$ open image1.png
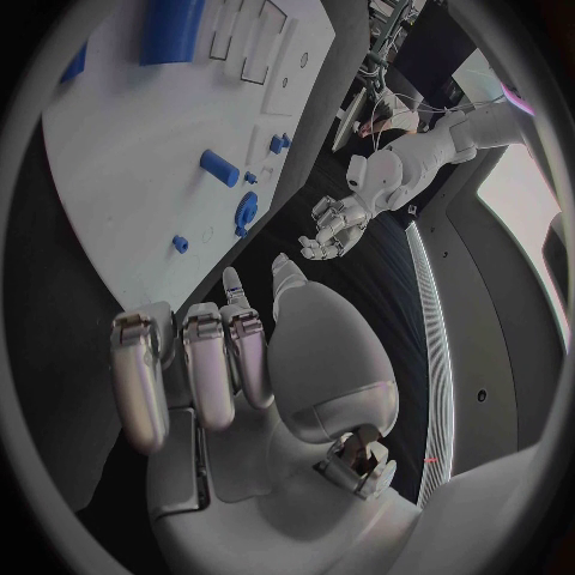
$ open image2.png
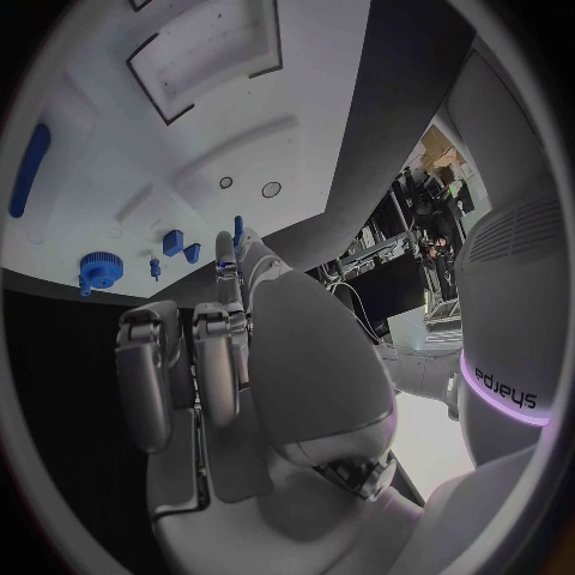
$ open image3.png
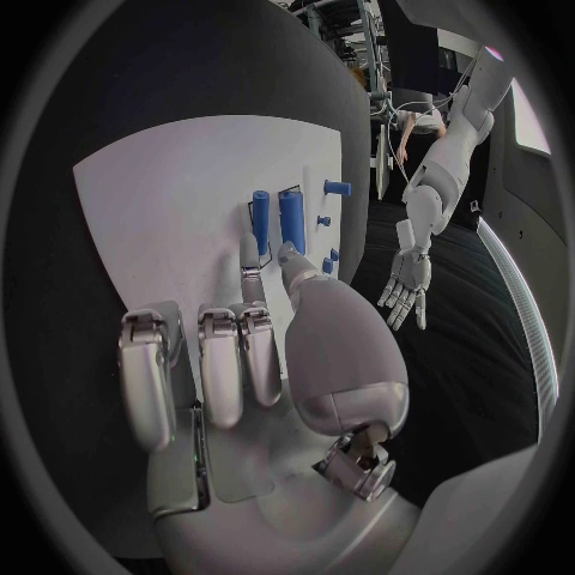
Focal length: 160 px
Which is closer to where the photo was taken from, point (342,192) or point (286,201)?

point (286,201)

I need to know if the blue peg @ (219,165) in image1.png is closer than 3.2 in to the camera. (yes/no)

no

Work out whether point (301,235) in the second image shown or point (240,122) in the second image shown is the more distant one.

point (301,235) in the second image shown

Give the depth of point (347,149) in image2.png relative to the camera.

6 in

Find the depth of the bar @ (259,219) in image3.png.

5 in

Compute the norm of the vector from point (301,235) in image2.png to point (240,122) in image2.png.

10 in

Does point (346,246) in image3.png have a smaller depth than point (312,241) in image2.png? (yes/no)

no

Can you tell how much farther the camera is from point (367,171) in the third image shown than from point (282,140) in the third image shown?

14 in

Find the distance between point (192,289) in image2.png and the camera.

14 in

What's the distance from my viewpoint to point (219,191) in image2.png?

5 in

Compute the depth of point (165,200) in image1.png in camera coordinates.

4 in

